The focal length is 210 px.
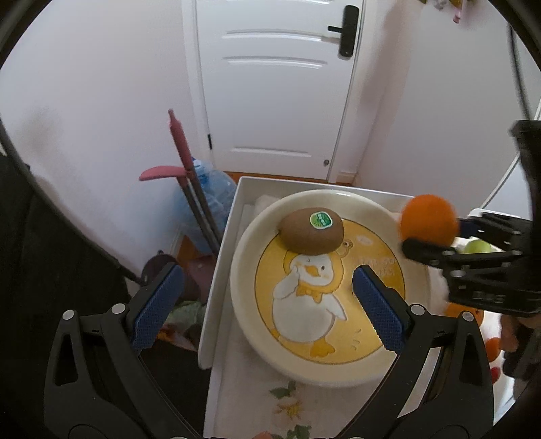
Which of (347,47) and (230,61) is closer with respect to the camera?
(347,47)

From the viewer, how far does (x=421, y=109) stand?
0.548 metres

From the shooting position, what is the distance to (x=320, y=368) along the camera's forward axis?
0.407 ft

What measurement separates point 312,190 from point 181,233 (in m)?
0.934

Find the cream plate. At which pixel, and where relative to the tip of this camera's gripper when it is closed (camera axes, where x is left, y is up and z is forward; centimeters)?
[257, 344], offset (0.8, -6.3, -0.7)

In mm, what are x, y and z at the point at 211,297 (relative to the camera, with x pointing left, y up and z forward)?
(43, -68, 142)

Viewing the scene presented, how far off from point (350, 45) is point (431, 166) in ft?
2.040

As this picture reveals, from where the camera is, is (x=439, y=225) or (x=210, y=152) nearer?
(x=439, y=225)

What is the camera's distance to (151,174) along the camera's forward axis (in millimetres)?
340

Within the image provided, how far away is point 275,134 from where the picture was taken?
3.653 feet

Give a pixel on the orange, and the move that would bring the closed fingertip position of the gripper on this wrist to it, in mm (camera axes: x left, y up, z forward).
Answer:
(428, 219), offset (-132, 24, 5)

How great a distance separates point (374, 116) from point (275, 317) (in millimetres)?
1118

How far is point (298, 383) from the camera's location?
127 mm

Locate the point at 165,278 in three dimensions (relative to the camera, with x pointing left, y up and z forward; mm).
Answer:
(50, -34, 87)

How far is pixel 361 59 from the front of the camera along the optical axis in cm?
70.9

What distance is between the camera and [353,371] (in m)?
0.116

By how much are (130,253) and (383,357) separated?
2.498ft

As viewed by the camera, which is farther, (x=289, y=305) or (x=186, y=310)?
(x=186, y=310)

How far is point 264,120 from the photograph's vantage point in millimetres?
1046

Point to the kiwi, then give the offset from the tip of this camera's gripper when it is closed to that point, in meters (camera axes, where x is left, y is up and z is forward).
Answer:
(311,233), offset (-0.038, 0.011, 0.051)
